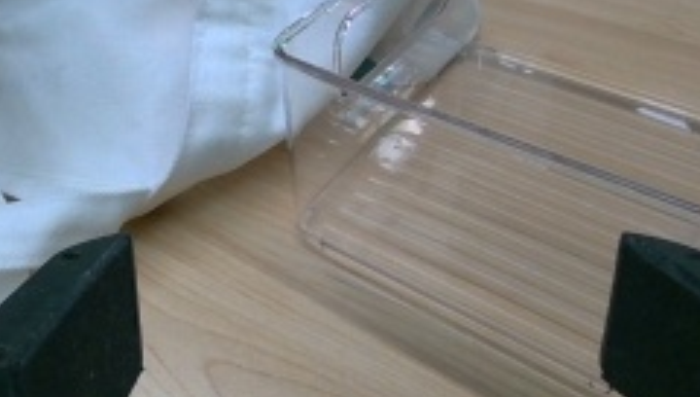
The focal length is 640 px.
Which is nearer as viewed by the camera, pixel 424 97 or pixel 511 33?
pixel 424 97

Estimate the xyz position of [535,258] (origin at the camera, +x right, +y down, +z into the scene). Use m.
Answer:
(0.065, 0.021, 0.228)

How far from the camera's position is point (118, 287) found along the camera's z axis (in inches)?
3.45

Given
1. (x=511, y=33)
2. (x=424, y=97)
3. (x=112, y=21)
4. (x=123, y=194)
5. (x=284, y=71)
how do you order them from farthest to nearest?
(x=511, y=33) → (x=424, y=97) → (x=112, y=21) → (x=123, y=194) → (x=284, y=71)

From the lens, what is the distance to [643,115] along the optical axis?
0.287m

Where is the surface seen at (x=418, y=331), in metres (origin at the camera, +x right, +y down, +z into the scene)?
(0.022, 0.043, 0.206)

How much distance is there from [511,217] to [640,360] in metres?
0.150

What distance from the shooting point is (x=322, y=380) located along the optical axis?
192 millimetres

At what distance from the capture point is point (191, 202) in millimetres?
248

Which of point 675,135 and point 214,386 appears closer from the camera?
point 214,386

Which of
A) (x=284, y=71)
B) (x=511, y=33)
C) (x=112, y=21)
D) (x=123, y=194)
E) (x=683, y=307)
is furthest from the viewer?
(x=511, y=33)

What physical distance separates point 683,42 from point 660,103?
5.8 centimetres

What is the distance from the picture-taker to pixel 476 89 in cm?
30.2

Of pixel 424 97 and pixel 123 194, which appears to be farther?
pixel 424 97

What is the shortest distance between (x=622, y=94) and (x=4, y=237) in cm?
26.2

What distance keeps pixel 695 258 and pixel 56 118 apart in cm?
25.5

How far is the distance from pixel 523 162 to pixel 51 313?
0.372ft

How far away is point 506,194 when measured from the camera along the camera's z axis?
0.251m

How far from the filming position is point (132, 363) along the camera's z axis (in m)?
0.093

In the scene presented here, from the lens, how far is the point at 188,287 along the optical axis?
218 millimetres

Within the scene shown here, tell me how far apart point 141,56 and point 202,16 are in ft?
0.146

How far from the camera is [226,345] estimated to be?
0.660 feet

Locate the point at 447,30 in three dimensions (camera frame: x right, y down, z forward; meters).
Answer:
(0.044, -0.076, 0.293)
